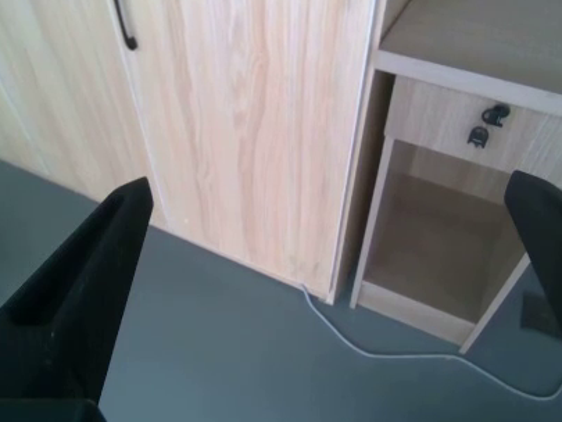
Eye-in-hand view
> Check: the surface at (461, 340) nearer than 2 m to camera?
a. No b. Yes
b
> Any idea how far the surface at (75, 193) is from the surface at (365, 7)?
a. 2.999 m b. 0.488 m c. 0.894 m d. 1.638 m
c
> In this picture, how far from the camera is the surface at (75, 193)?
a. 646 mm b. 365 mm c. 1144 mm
c
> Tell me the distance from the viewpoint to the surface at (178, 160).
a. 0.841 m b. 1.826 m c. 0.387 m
a
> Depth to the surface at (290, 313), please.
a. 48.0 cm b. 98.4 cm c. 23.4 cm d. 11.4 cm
b
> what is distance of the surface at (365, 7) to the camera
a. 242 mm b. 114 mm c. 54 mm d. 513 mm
d
